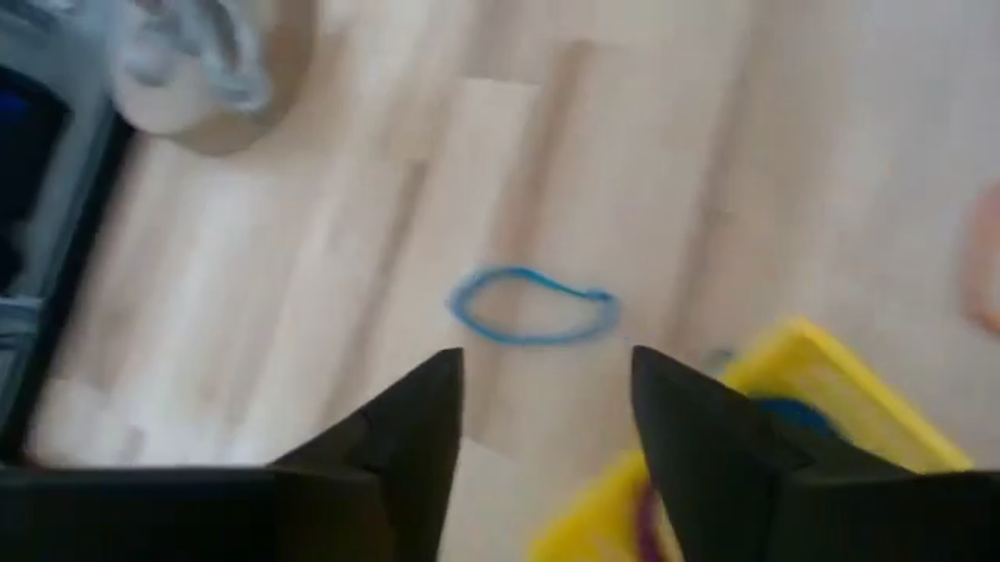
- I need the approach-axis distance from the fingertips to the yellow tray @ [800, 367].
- Approx. 4.3 centimeters.
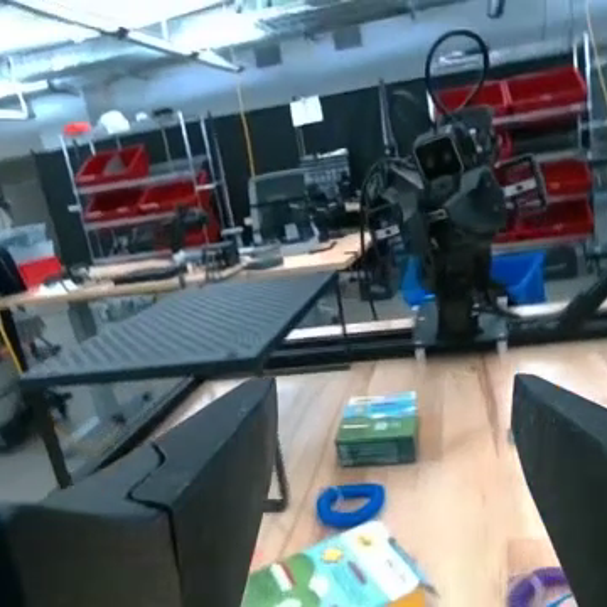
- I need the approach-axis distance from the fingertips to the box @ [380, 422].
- Approx. 35.1 centimeters.
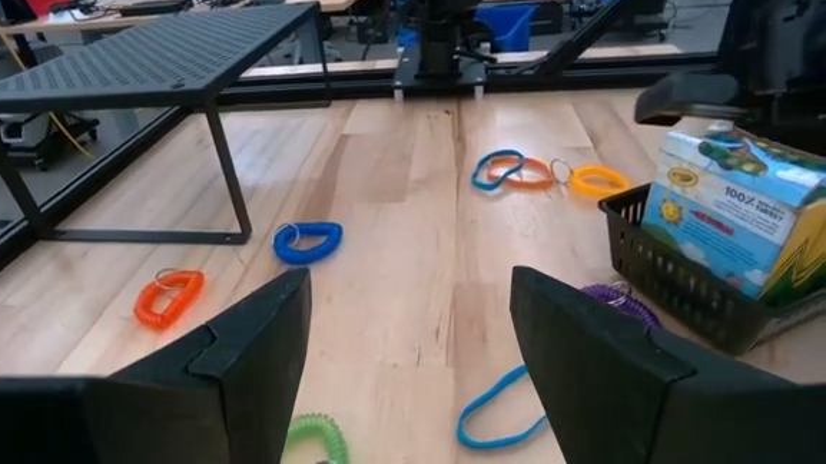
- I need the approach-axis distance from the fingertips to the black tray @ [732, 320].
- Approx. 11.2 centimeters.
